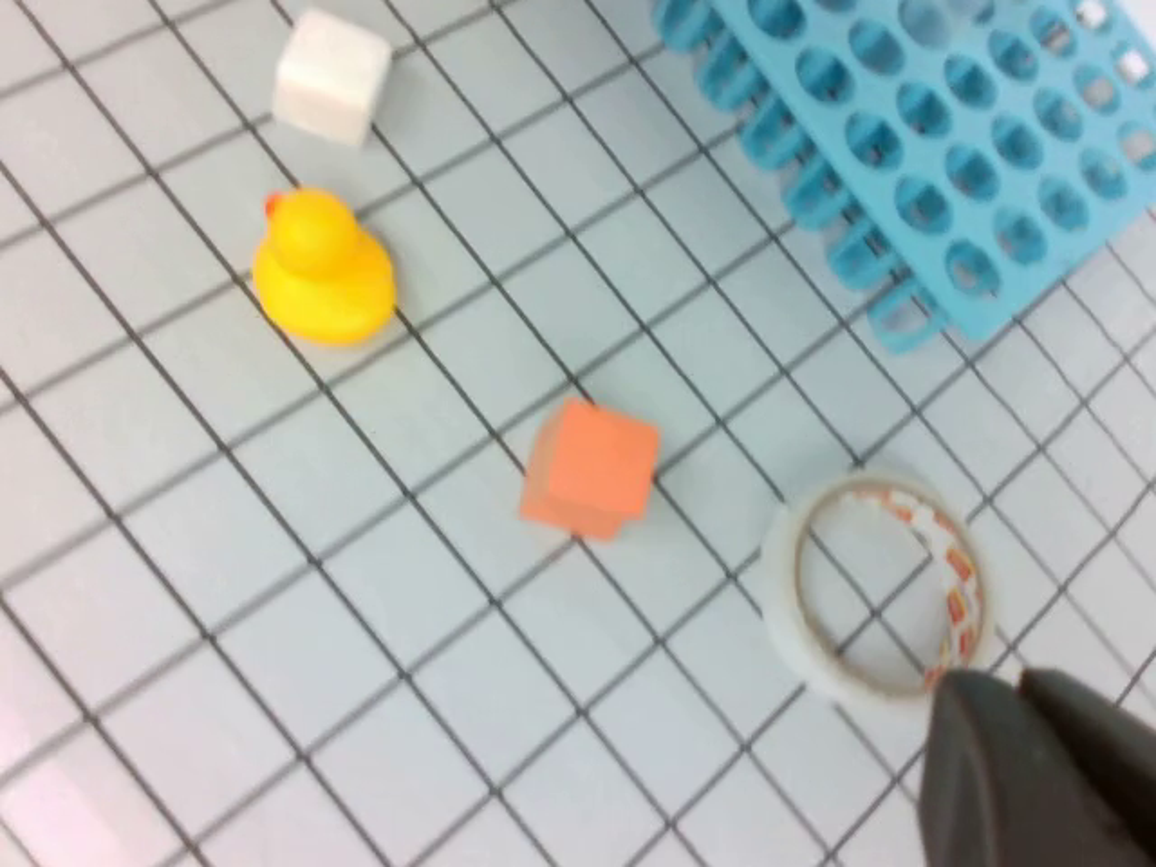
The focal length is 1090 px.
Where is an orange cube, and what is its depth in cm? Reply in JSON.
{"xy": [596, 456], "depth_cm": 37.1}
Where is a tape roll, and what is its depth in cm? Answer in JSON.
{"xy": [801, 640], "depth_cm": 39.8}
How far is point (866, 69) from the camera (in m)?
0.447
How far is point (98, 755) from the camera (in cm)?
32.5
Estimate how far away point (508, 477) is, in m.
0.397
